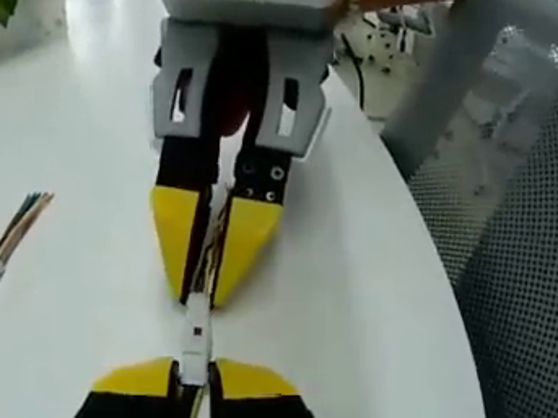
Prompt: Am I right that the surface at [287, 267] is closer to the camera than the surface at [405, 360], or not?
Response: no

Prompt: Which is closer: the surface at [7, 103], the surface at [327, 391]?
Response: the surface at [327, 391]

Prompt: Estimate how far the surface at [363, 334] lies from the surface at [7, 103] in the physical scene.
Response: 41.4cm

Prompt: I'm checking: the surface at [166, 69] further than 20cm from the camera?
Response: no

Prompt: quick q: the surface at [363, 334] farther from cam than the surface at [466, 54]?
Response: no

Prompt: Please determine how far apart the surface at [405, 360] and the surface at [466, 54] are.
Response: 21.2cm

